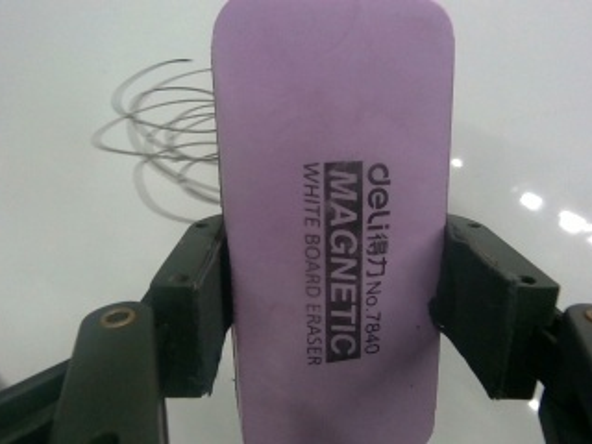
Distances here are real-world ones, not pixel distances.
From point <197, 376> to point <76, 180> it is 17.2 centimeters.
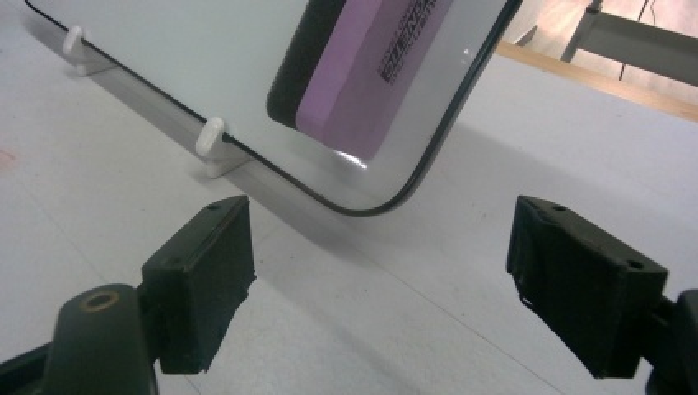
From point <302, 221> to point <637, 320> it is 15.3 centimeters.
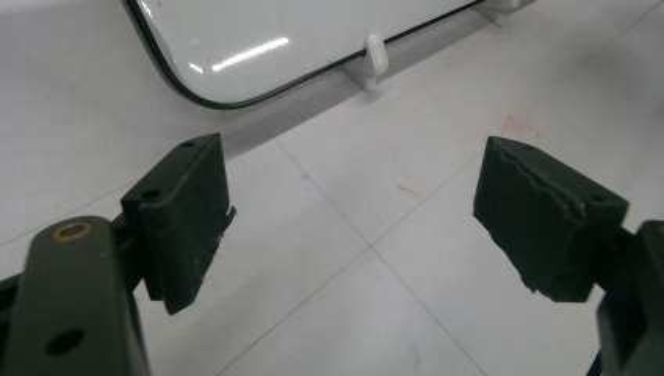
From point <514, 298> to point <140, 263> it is 16.8 centimeters.
